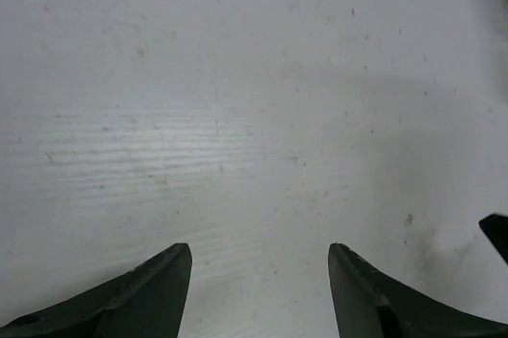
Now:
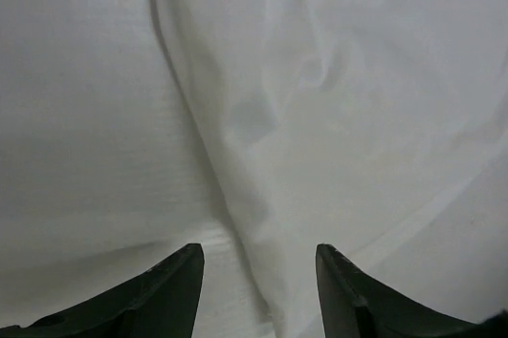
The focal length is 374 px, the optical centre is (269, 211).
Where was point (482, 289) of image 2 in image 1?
out of view
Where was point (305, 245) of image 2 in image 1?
out of view
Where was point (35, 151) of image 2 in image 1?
out of view
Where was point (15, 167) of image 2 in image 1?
out of view
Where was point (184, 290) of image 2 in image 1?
on the gripper
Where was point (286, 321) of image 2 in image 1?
out of view
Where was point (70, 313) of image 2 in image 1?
on the gripper
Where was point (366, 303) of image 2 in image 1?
on the gripper
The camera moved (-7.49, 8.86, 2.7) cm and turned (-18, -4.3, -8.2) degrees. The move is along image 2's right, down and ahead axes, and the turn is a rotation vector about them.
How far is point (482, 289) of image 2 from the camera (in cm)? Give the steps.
Match in image 1: out of view, so can't triangulate
Estimated depth ≈ 31.0 cm
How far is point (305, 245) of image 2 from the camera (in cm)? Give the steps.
Match in image 1: out of view, so can't triangulate
Estimated depth ≈ 20.5 cm
